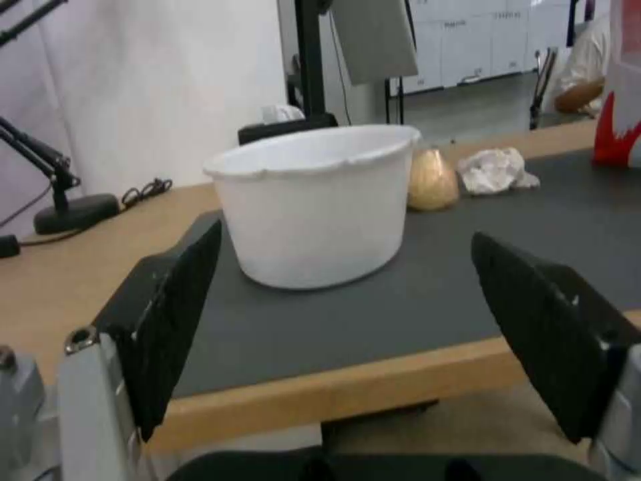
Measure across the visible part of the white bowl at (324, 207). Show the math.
Actual size ~ 17.5 cm
Edges: (227, 224), (406, 193)
Size in the image = sqrt((406 - 227)**2 + (224 - 193)**2) = 182 px
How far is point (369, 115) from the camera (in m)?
3.01
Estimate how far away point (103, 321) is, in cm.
7.8
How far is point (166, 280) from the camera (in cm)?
8.9
